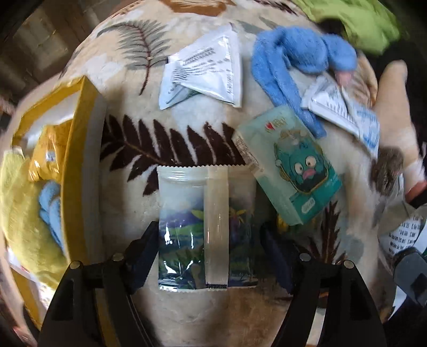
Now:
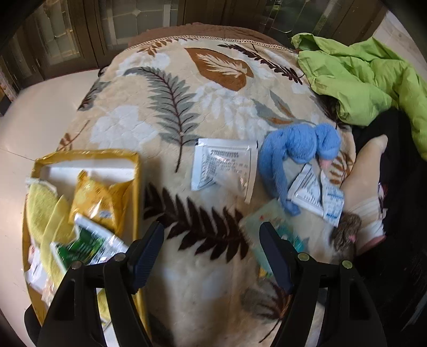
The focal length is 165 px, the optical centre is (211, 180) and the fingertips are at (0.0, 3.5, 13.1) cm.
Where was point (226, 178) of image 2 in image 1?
[200, 82]
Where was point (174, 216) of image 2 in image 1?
[136, 148]
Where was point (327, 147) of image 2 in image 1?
[341, 54]
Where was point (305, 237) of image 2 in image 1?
[340, 173]
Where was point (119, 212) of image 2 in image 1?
[62, 149]
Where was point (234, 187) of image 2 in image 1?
[214, 91]
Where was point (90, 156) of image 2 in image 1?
[50, 104]
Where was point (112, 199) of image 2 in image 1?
[57, 135]
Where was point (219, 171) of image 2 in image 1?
[193, 77]
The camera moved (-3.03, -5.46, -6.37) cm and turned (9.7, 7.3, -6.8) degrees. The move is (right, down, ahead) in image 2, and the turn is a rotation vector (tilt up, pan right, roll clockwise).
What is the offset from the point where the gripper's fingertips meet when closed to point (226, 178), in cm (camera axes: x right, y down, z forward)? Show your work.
Same point in image 1: (200, 82)
Lens distortion: too large to triangulate
Depth by eye ≈ 18.2 cm
Right of the camera = (x − centre x) × depth / focal length = (226 − 211) × 18.2 / 165 = 1.7 cm
Down from the camera = (y − centre y) × depth / focal length = (178 − 180) × 18.2 / 165 = -0.2 cm
Offset = (right, down, depth) − fingertips = (1.7, -0.2, 18.2) − (0.0, 3.5, 13.1) = (1.7, -3.7, 5.1) cm
Between the fingers? no
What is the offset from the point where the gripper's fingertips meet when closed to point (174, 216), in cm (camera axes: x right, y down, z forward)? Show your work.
Same point in image 1: (136, 148)
Lens distortion: small
Without the rotation = (136, 148) rotated by (-9.7, -7.3, 6.8) degrees = (114, 165)
Disparity in x = 114 − 174 = -60 px
Pixels from centre = 114 − 211 = -97 px
Depth = (focal length × move right − pixels from centre × move ahead) / disparity = (165 × (-3.03) − (-97) × (-6.37)) / (-60) = (-499.95 − 617.89) / (-60) = -1117.84 / (-60) = 18.6 cm
Right of the camera ≈ -4.4 cm
Down from the camera ≈ 4.3 cm
Offset = (right, down, depth) − fingertips = (-4.4, 4.3, 18.6) − (0.0, 3.5, 13.1) = (-4.4, 0.8, 5.5) cm
Between the fingers? no
